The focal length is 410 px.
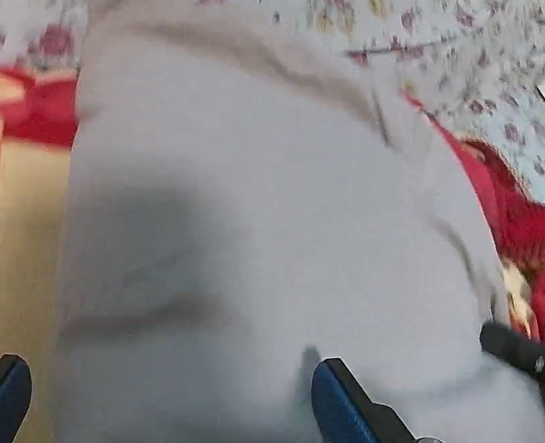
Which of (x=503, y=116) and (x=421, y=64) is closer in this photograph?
(x=421, y=64)

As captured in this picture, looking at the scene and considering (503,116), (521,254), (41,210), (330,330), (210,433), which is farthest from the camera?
(503,116)

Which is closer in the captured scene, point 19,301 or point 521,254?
point 19,301

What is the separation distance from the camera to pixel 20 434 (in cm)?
10.6

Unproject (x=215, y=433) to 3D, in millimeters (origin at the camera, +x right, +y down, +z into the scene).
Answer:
(-14, 58, 103)

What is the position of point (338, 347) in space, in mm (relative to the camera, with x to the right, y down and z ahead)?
(23, 41, 133)

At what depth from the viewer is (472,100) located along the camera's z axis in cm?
47.3

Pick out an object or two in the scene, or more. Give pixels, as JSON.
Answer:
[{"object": "grey garment", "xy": [245, 257]}]

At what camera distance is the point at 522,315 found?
328mm

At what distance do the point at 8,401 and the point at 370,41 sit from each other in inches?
15.22

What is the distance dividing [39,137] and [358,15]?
290 millimetres

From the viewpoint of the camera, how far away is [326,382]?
0.109m

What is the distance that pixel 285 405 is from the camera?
11.4cm

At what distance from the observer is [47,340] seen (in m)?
0.137

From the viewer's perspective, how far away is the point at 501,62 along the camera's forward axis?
1.601 ft

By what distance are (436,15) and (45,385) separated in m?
0.474

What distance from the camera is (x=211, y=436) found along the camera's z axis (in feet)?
0.335

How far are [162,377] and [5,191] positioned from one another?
0.442 ft
